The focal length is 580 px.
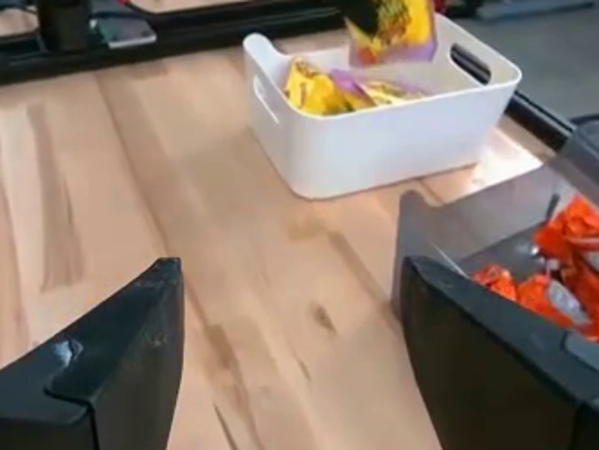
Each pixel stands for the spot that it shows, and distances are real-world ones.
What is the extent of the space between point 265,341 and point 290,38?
0.411 m

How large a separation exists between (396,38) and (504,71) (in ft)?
0.301

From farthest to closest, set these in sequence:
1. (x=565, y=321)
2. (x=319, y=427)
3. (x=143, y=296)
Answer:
1. (x=565, y=321)
2. (x=319, y=427)
3. (x=143, y=296)

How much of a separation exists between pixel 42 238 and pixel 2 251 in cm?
2.7

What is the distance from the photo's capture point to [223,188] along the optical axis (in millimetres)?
460

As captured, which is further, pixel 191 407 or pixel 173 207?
pixel 173 207

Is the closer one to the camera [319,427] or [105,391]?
[105,391]

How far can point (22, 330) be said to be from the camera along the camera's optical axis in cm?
34.6

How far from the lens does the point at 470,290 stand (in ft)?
0.306

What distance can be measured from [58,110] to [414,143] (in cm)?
32.1

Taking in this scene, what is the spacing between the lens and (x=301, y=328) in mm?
368

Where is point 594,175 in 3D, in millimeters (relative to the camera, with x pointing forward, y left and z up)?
(428, -207, 36)

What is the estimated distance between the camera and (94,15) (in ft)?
1.995

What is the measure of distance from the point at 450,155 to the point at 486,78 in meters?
0.079

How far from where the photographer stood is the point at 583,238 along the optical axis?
14.97 inches

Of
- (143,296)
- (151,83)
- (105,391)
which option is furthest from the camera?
(151,83)

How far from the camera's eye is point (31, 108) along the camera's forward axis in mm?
522

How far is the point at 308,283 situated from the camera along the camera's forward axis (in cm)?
39.4

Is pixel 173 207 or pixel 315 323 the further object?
pixel 173 207

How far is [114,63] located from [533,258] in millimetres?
433

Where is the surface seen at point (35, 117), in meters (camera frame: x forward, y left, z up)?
(0.510, 0.240, 0.097)

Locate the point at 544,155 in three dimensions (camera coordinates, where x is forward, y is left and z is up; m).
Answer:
(0.523, -0.211, 0.061)

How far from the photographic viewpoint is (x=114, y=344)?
0.069 metres
